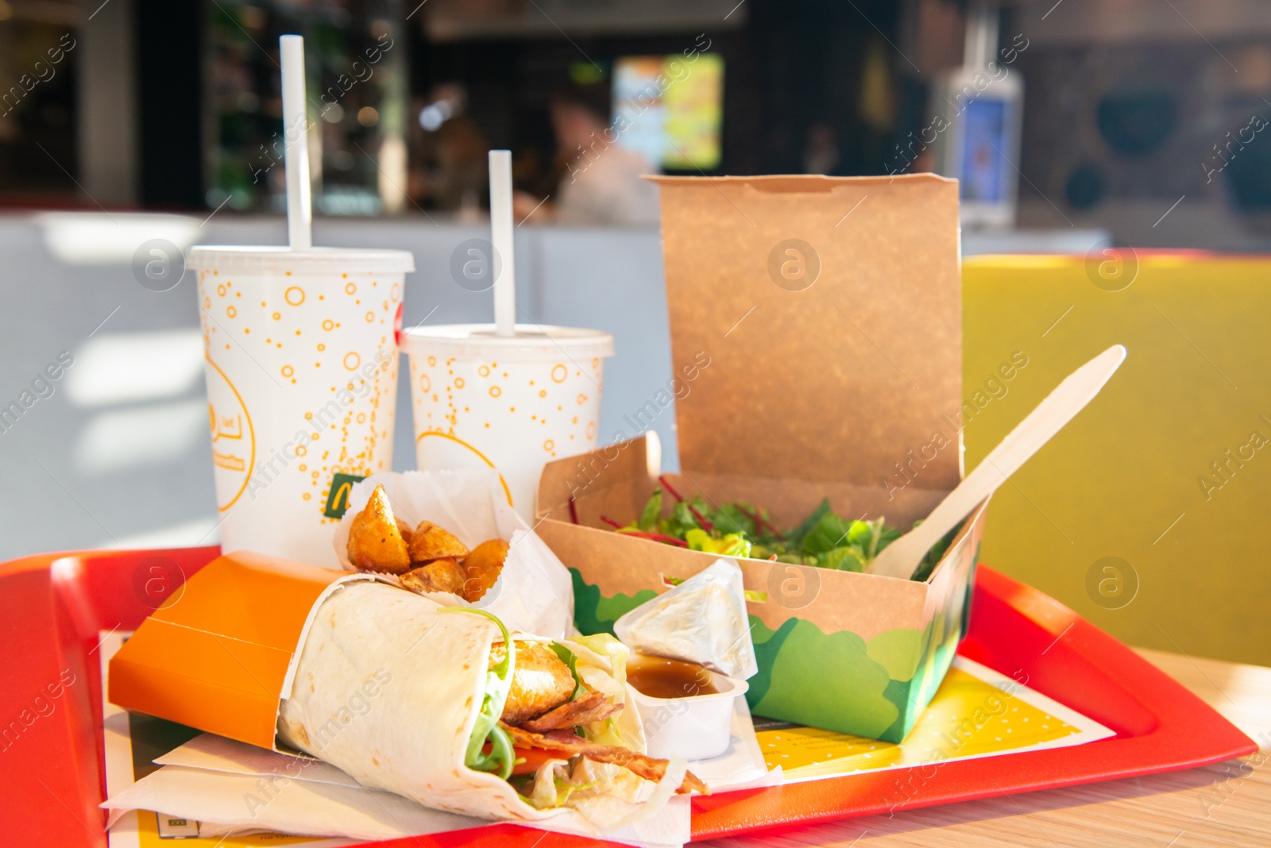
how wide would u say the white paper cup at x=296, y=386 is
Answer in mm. 77 millimetres
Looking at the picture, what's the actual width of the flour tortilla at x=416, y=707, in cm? 6 centimetres
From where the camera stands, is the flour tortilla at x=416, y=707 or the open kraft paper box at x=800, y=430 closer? the flour tortilla
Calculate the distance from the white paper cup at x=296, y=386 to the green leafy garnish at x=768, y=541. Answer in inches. 8 inches
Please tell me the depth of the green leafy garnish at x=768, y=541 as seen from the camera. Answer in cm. 60 centimetres
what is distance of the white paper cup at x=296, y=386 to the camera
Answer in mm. 560 millimetres
